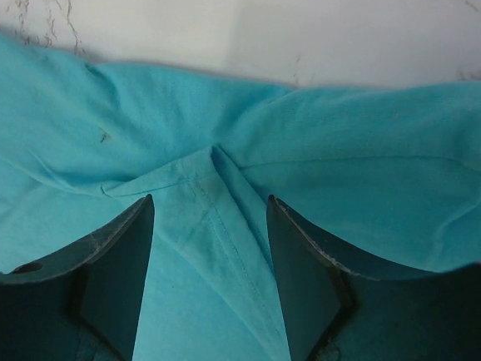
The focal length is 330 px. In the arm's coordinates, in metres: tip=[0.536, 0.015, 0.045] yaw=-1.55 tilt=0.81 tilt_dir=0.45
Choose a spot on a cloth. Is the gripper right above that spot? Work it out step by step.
Cloth: at (60, 140)
Where the gripper would land: (228, 195)
Offset right in the image ≈ -0.122 m
Offset up in the image ≈ 0.027 m
Image right, in the arm's axes = (cos(yaw), sin(yaw)) = (cos(-1.55), sin(-1.55)) = (0.021, -1.000)
Image up, in the arm's axes = (-sin(yaw), cos(yaw)) = (1.000, 0.021)
Move = offset right * image right + offset up * image up = -0.122 * (0.021, -1.000) + 0.027 * (1.000, 0.021) = (0.024, 0.123) m
Target = tip + move = (0.536, 0.015) + (0.024, 0.123) = (0.560, 0.138) m
Distance to move = sqrt(0.024^2 + 0.123^2) = 0.125 m
Lined up (within 0.02 m)? 0.125 >= 0.02, so no
